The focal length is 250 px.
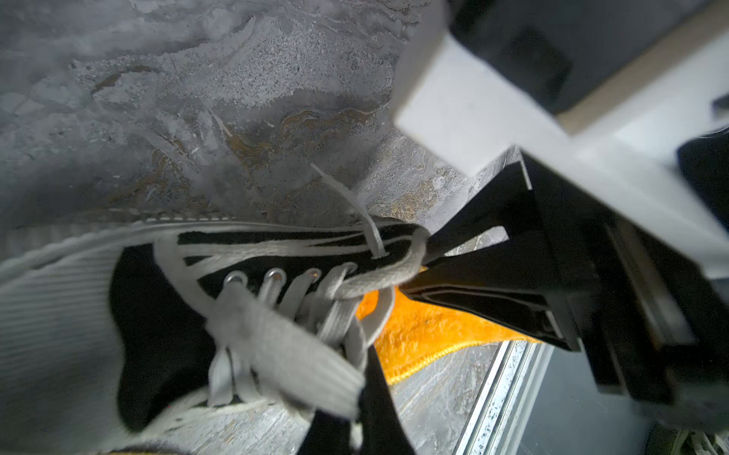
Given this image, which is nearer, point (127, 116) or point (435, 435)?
point (127, 116)

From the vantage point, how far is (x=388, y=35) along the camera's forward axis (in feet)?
0.770

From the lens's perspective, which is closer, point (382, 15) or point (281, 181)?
point (281, 181)

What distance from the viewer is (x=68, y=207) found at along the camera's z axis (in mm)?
147

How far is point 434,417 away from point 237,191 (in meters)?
0.276

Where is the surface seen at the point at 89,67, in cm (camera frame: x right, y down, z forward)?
(-16.0, -8.2, 15.1)

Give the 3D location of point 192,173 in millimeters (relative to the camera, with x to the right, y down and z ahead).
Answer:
(-112, -26, 172)

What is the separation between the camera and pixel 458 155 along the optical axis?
6.1 cm

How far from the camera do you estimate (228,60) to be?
181mm

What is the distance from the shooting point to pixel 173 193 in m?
0.168

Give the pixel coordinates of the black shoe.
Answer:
(157, 315)

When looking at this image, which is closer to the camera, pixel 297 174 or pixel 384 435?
pixel 384 435

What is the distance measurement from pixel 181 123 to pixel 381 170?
15.3 centimetres

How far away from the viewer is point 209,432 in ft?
0.580

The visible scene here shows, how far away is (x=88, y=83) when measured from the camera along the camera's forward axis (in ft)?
0.495

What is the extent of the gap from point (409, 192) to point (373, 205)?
0.133 ft

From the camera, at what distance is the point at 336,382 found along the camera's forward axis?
0.074 meters

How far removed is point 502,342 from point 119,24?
42.7cm
